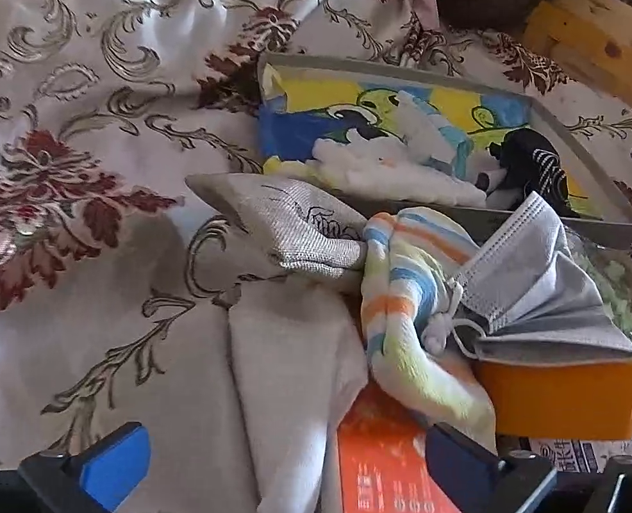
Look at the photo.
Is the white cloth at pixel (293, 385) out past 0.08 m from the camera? yes
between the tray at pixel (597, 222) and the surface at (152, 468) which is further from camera The tray at pixel (597, 222) is farther.
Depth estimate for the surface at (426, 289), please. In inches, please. 7.9 in or so.
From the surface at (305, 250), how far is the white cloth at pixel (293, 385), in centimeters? Around 5.2 cm, point to point.
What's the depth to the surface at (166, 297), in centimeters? 25.4 cm or so.
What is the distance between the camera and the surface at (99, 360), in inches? It's about 7.7 in away.
